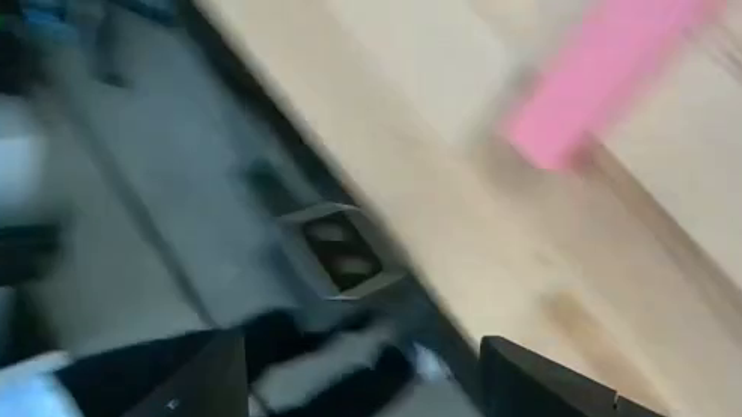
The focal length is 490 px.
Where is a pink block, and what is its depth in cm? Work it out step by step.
Position in the image: (628, 36)
Opposite edges: (575, 32), (637, 92)
Span in the image = sqrt((637 - 575)**2 + (92 - 32)**2) = 86 px
Real span ~ 2.8 cm
Distance from the camera = focal length * real span / span in the image = 490 * 2.8 / 86 = 16.0 cm
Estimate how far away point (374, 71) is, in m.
0.222
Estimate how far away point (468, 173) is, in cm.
20.5
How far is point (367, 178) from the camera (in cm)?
24.0
